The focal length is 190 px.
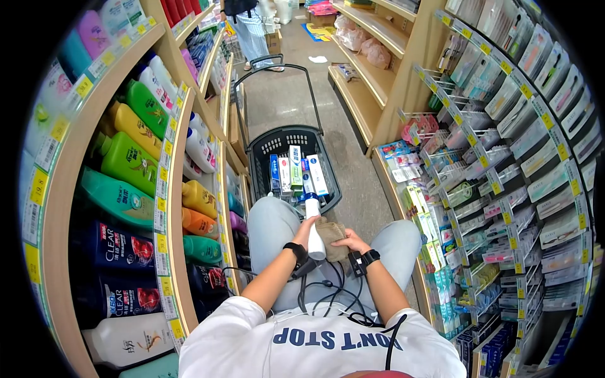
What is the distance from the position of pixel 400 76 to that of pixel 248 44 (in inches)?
68.75

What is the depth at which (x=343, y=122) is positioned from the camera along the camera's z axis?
4.569 ft

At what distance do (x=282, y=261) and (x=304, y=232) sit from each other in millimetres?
110

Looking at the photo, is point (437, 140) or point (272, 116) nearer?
point (437, 140)

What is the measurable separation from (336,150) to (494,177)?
3.440 ft

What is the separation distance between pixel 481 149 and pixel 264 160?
3.180 feet

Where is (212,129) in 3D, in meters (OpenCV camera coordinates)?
(-0.447, -0.303, 0.720)

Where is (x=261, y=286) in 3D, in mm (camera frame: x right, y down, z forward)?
(-121, 196, 388)

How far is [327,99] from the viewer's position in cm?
150.7

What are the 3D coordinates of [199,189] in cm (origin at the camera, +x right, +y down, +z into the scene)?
(-35.5, -2.9, 51.5)

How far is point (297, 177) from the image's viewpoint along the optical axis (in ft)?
2.833

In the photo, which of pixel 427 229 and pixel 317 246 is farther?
pixel 427 229

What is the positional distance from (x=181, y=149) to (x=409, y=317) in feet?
2.187

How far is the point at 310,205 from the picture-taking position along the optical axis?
61.0 centimetres

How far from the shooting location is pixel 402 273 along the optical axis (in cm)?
48.0

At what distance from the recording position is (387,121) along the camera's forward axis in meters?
0.965

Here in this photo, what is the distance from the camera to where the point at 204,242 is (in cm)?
48.1

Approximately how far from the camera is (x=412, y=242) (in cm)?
53.1

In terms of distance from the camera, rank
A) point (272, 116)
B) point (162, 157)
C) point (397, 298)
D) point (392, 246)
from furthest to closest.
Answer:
point (272, 116)
point (392, 246)
point (397, 298)
point (162, 157)

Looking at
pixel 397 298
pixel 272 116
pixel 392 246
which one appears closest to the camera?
pixel 397 298

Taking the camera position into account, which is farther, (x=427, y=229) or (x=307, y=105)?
(x=307, y=105)

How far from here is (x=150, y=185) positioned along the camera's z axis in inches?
10.83

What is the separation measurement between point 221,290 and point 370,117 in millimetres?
1334
